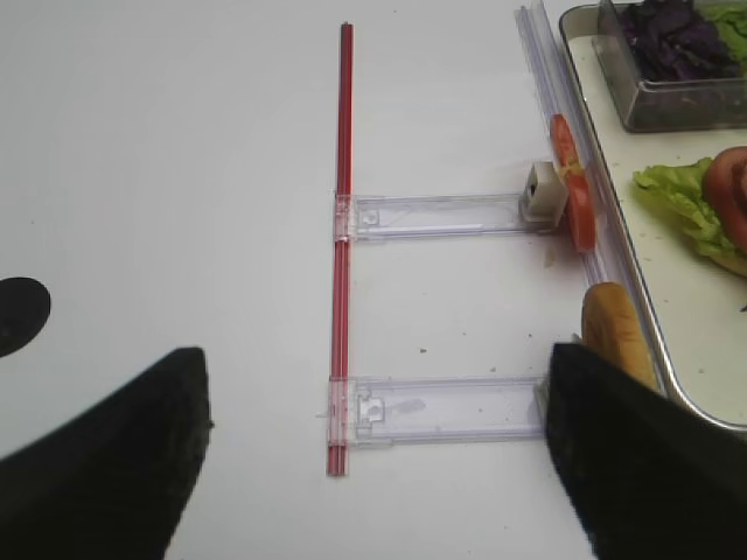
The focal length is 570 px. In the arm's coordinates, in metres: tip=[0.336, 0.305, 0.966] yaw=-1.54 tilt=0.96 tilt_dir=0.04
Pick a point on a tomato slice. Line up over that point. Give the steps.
Tomato slice: at (579, 210)
Going straight down, the gripper lands at: (378, 532)
Error right in the picture: about 0.119 m
Error up in the picture: about 0.160 m
Picture right, in the arm's axes = (cos(yaw), sin(yaw)) = (cos(-1.54), sin(-1.54)) = (0.031, -1.000)
Picture up, in the arm's axes = (-sin(yaw), cos(yaw)) = (1.000, 0.031)
Move = error right * picture right + error up * picture up = 0.119 * (0.031, -1.000) + 0.160 * (1.000, 0.031) = (0.164, -0.114) m
New position = tip + move = (0.336, 0.305) + (0.164, -0.114) = (0.500, 0.191) m
Distance to move = sqrt(0.164^2 + (-0.114)^2) = 0.200 m
Lined up before moving (within 0.02 m)? 0.200 >= 0.02, so no
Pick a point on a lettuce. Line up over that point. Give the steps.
Lettuce: at (670, 189)
Going straight down, the gripper lands at: (378, 532)
Error right in the picture: about 0.197 m
Error up in the picture: about 0.202 m
Picture right, in the arm's axes = (cos(yaw), sin(yaw)) = (cos(-1.54), sin(-1.54)) = (0.031, -1.000)
Picture up, in the arm's axes = (-sin(yaw), cos(yaw)) = (1.000, 0.031)
Move = error right * picture right + error up * picture up = 0.197 * (0.031, -1.000) + 0.202 * (1.000, 0.031) = (0.208, -0.191) m
New position = tip + move = (0.336, 0.305) + (0.208, -0.191) = (0.544, 0.114) m
Distance to move = sqrt(0.208^2 + (-0.191)^2) = 0.282 m
Lined up before moving (within 0.02 m)? 0.282 >= 0.02, so no
